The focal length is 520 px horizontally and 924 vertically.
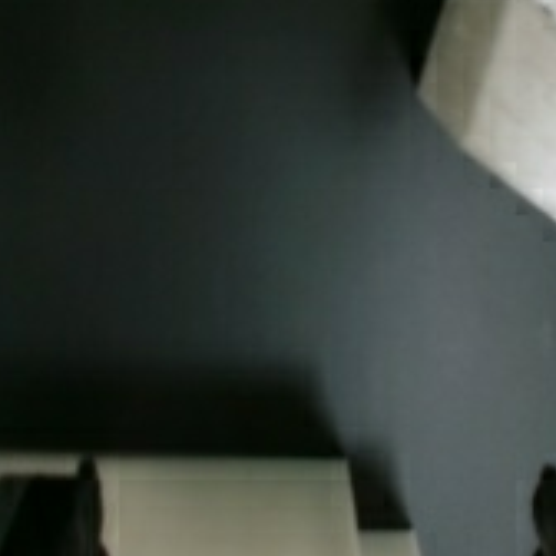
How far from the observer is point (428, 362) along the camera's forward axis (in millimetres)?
143

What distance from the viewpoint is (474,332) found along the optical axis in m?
0.141

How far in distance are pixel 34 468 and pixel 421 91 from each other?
0.377 feet

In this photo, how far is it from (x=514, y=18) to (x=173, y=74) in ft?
0.245

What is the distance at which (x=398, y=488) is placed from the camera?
0.494 feet

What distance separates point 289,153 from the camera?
0.129 meters

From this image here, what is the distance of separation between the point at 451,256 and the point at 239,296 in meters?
0.056

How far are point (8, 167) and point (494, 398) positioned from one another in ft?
0.431

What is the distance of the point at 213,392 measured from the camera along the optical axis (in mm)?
142

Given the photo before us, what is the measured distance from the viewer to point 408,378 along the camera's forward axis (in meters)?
0.144

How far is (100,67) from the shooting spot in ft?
0.406

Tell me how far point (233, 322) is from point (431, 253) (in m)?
0.053

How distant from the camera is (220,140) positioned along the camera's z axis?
12.8 cm

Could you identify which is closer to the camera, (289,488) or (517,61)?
(517,61)

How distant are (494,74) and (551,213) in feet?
0.067

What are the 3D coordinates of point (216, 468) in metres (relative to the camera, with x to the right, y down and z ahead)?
(-0.017, 0.029, 0.144)

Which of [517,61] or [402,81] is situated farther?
[402,81]

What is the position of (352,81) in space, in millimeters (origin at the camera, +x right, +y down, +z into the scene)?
(18, -27, 126)

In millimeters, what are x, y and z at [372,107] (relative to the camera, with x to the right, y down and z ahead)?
(23, -24, 128)

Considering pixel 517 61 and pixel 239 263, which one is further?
pixel 239 263

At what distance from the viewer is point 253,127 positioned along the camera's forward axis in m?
0.128
